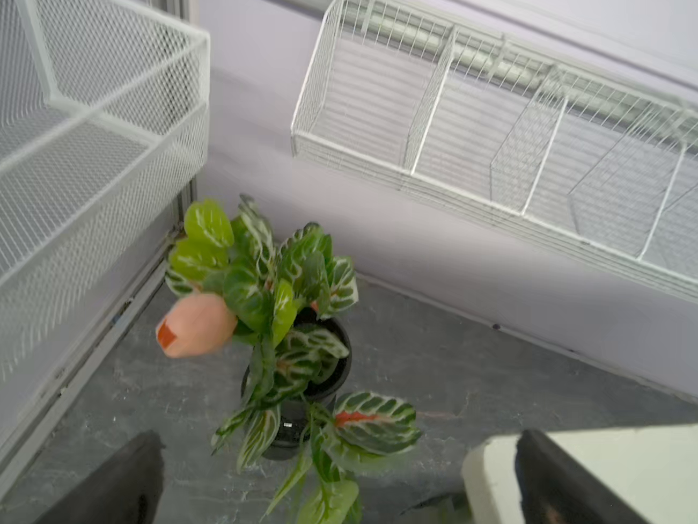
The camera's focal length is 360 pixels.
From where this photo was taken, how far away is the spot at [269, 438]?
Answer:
22.7 centimetres
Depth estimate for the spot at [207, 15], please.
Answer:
42.5 centimetres
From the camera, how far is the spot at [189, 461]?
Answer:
40.9 centimetres
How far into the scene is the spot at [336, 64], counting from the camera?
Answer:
42.4 centimetres
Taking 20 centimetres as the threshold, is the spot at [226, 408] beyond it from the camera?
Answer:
yes
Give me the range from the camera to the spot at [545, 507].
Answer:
8.7 centimetres
